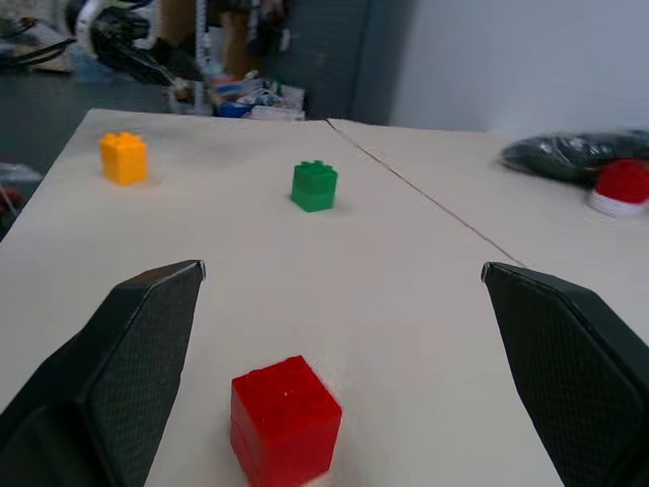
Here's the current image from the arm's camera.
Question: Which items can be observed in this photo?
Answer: Visible are three toy blocks, two dark gripper fingers, a dark shiny bag-like item, a red and white object, and assorted blurred items in the background.

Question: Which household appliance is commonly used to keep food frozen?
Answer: A freezer

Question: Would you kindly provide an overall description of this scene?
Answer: The photo looks out between two dark gripper fingers over a pale, flat surface on which red, green and yellow-orange toy blocks stand apart from one another. A dark, shiny bag-like item and a red and white object lie at the right. In the blurred background there are assorted items on the left and a plain pale wall on the right.

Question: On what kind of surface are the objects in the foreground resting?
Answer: A pale, flat tabletop

Question: Next: the surface at x=566, y=144 or the surface at x=293, y=390, which is closer to the camera?
Answer: surface at x=293, y=390

Question: Report the depth value at the surface at x=184, y=312. I need it in millimeters. Leave out the unit.
Answer: 88

Question: What depth would a depth sensor at the camera report for the red cube near x=285, y=417, in millimeters? Leave out the unit.
Answer: 137

Question: Is it the surface at x=399, y=176 or the surface at x=549, y=416 that's farther from the camera?
Answer: surface at x=399, y=176

